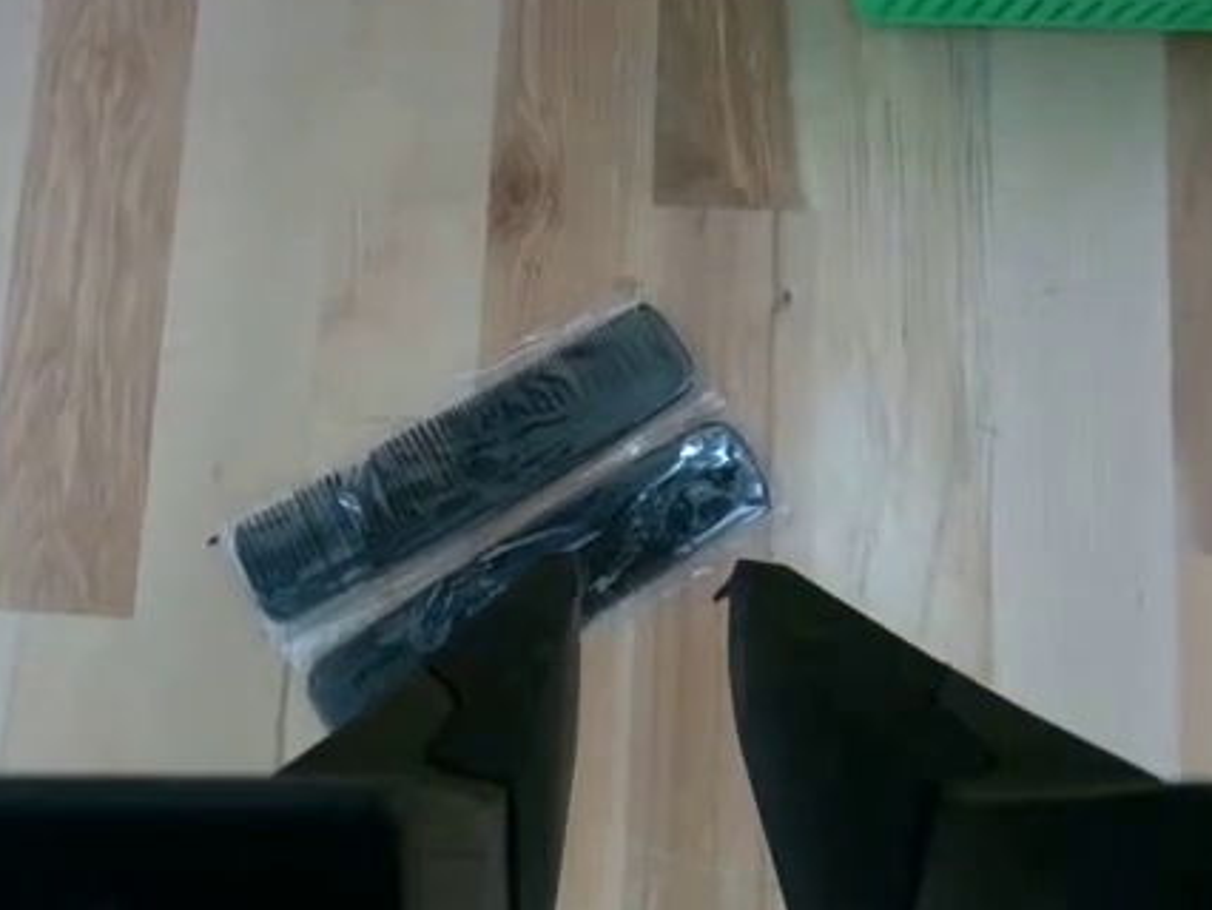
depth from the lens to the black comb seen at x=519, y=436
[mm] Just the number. 239
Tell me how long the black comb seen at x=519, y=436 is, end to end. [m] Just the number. 0.128
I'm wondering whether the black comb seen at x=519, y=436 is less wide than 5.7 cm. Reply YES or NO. YES
